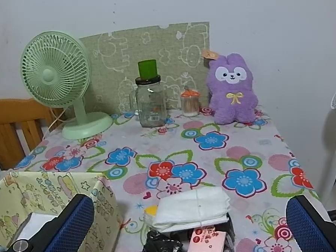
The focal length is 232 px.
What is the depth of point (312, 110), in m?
0.782
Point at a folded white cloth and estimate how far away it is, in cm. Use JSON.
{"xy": [192, 208], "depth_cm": 26.4}
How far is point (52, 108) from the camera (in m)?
0.748
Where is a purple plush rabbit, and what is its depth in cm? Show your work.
Position in the image: (233, 91)
Edges: (210, 93), (253, 87)
Span in pixels = √((253 − 210)² + (93 − 87)²) = 43 px
Physical span ≈ 12.7 cm
Depth = focal length × physical span ÷ span in pixels = 232 × 12.7 ÷ 43 = 68.5 cm
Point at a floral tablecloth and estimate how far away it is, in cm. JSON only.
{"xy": [211, 170], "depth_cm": 45.7}
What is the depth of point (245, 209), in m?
0.351
